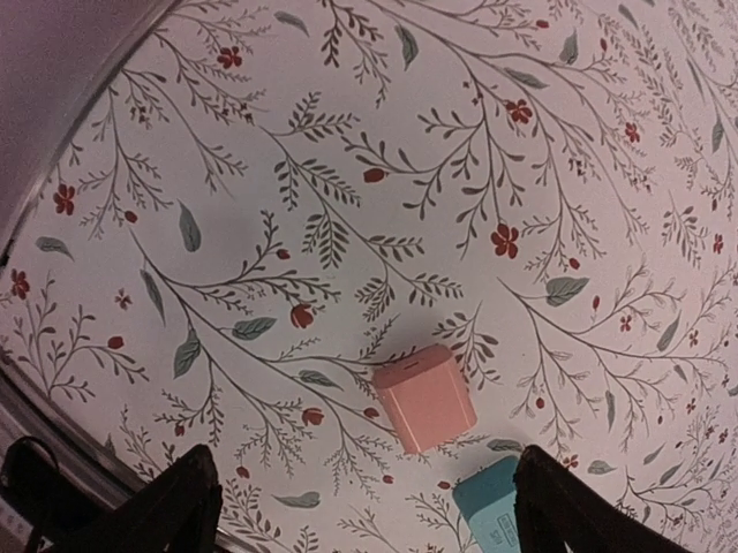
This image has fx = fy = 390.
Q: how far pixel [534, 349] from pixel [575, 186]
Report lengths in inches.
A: 4.0 inches
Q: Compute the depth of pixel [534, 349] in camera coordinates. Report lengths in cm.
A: 21.4 centimeters
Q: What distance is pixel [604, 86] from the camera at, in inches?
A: 8.1 inches
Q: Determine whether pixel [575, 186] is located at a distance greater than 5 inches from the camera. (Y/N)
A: Y
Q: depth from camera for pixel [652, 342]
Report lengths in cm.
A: 22.5 centimeters
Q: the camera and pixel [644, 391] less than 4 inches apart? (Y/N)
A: N
